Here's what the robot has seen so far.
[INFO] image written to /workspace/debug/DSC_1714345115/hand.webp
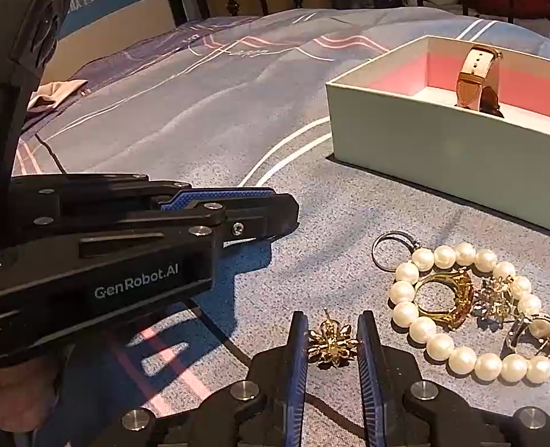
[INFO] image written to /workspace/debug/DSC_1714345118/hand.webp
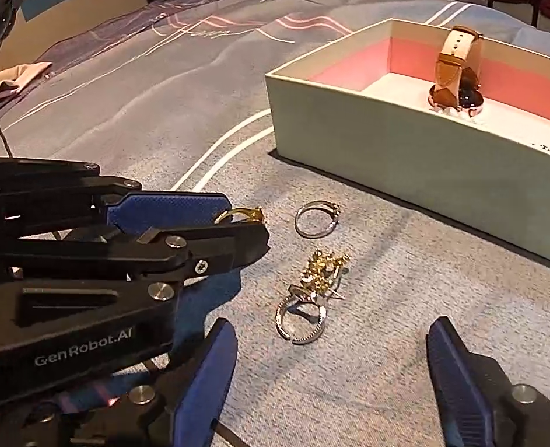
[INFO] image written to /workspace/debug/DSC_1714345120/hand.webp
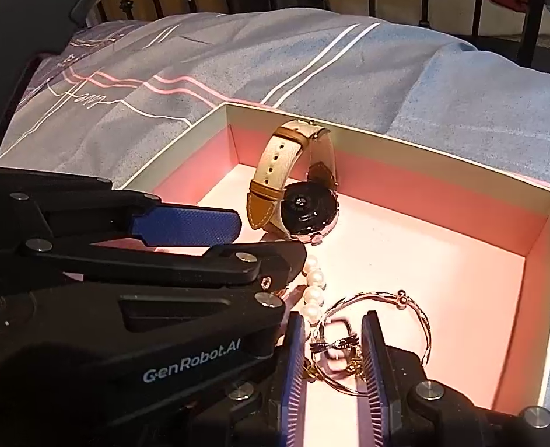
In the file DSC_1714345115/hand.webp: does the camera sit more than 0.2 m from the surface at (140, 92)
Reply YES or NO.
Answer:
YES
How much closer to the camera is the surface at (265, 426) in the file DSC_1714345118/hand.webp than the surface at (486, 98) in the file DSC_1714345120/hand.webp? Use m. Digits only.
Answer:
0.145
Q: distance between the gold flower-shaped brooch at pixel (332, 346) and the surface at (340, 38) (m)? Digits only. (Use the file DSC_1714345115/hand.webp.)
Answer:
0.377
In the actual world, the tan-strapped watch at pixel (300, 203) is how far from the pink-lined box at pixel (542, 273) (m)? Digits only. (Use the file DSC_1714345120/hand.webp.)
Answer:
0.129
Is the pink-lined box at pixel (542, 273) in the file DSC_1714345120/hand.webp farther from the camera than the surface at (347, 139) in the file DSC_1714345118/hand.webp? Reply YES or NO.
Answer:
NO
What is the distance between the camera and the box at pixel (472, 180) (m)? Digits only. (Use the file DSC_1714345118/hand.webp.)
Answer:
0.127
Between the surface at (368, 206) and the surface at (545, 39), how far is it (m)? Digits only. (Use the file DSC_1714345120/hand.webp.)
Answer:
1.203
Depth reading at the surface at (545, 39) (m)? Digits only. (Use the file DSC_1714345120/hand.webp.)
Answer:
0.829
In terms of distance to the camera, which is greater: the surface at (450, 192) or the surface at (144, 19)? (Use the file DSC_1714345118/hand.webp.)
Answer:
surface at (144, 19)
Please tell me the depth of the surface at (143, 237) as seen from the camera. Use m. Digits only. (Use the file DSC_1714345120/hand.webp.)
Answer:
0.139
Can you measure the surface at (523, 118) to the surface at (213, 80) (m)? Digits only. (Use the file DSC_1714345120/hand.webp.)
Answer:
0.268
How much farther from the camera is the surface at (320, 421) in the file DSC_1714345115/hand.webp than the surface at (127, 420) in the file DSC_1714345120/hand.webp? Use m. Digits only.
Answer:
0.043
